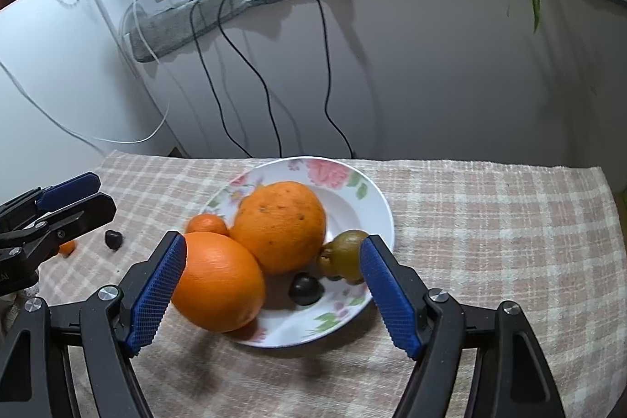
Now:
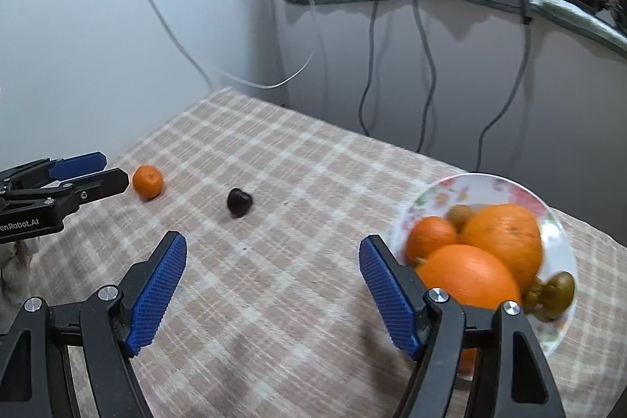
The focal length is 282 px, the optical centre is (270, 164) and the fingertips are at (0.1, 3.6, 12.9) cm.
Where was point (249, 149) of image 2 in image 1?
[123, 198]
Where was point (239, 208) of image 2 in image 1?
[114, 244]
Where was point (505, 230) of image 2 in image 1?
[255, 210]
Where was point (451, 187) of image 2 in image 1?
[245, 183]
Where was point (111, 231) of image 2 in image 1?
[48, 283]
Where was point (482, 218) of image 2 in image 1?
[244, 204]
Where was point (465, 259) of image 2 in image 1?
[201, 249]
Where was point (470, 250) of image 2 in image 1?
[209, 239]
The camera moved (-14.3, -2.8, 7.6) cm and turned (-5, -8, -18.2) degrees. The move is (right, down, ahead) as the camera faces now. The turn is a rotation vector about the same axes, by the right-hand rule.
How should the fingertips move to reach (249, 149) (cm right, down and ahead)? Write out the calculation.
Match in image 1: (123, 198)
Lens distortion: too large to triangulate
Depth by eye ≈ 33.9 cm
Right of the camera = (x - centre x) · depth / focal length = (249 - 270) · 33.9 / 282 = -2.5 cm
Down from the camera = (y - centre y) · depth / focal length = (149 - 164) · 33.9 / 282 = -1.8 cm
From the fingertips = (right, down, depth) - fingertips = (-2.5, -1.8, 33.9) - (0.1, 3.6, 12.9) = (-2.6, -5.4, 21.0) cm
Would closing now pinch that exact spot? no
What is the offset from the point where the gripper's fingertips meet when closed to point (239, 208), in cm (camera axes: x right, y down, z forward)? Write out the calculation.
Match in image 1: (114, 244)
Lens distortion: too large to triangulate
Depth by eye ≈ 26.3 cm
Right of the camera = (x - centre x) · depth / focal length = (239 - 270) · 26.3 / 282 = -2.9 cm
Down from the camera = (y - centre y) · depth / focal length = (208 - 164) · 26.3 / 282 = 4.1 cm
From the fingertips = (right, down, depth) - fingertips = (-2.9, 4.1, 26.3) - (0.1, 3.6, 12.9) = (-3.0, 0.5, 13.4) cm
Would closing now pinch that exact spot? no
